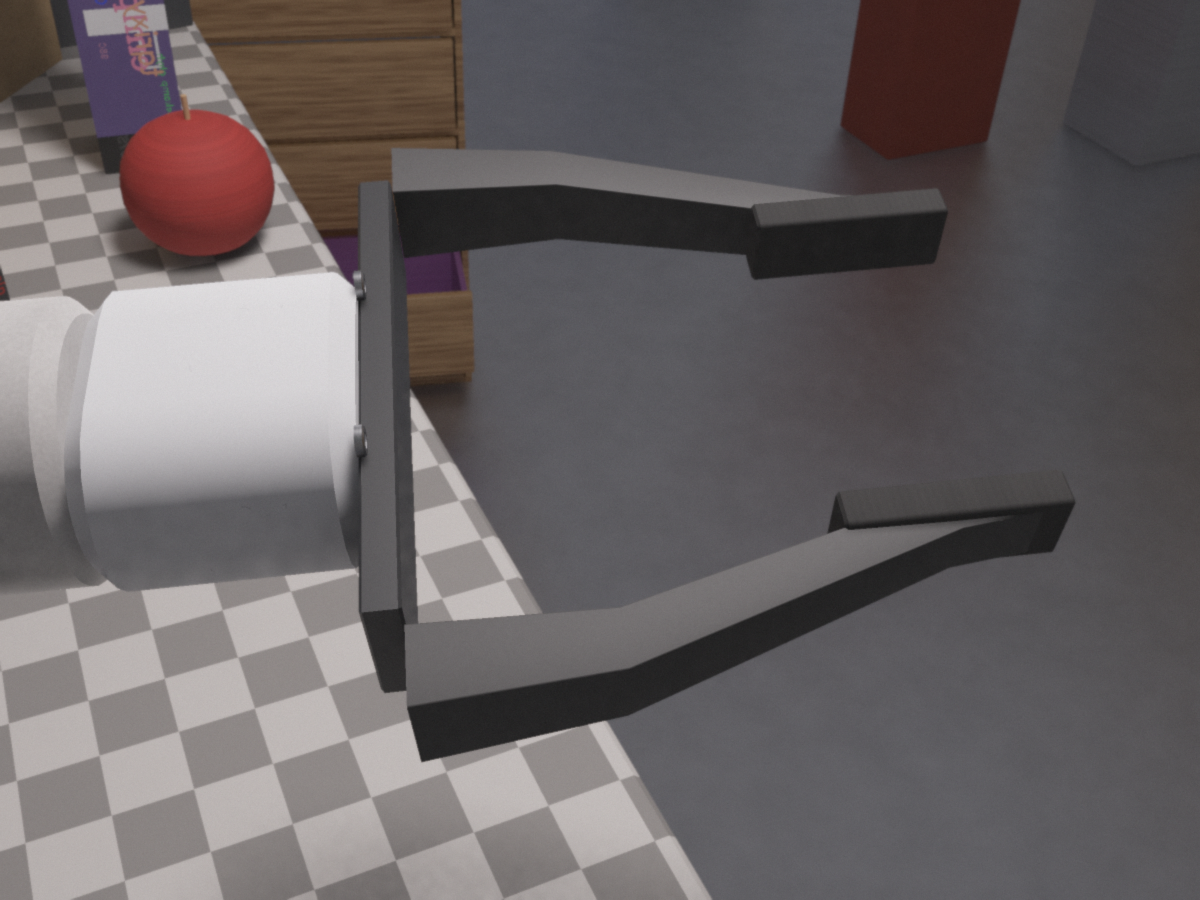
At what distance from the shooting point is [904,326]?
2223 mm

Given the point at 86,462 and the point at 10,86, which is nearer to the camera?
the point at 86,462

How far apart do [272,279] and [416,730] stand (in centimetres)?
8.2

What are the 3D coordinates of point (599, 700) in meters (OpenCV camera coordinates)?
(0.000, 0.035, 0.183)

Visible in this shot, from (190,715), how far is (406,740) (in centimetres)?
6.2

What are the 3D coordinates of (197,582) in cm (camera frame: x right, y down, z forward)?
(-6.4, 2.1, 20.6)

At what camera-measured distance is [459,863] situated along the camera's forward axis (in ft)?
1.090

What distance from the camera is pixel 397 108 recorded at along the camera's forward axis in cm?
173.6

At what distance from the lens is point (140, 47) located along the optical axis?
59.4 centimetres

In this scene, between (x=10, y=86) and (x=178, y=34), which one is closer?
(x=10, y=86)

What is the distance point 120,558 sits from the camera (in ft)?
0.641

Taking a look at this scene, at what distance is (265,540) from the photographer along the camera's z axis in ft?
0.645

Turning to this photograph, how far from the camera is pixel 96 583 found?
0.212 metres

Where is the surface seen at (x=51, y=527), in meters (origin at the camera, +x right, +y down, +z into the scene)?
(-0.082, 0.012, 0.194)

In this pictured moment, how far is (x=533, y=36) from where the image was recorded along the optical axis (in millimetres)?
3225

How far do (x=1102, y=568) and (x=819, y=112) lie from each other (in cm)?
149.9

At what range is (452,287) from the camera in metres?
1.954

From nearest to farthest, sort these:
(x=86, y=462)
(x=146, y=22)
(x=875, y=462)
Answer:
(x=86, y=462) < (x=146, y=22) < (x=875, y=462)

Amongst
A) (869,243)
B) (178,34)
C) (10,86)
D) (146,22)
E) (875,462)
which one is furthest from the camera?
(875,462)

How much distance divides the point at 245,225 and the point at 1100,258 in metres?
2.199

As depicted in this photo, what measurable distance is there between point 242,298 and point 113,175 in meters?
0.464

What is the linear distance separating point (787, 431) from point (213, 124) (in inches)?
59.31

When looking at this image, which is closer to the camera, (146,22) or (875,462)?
(146,22)
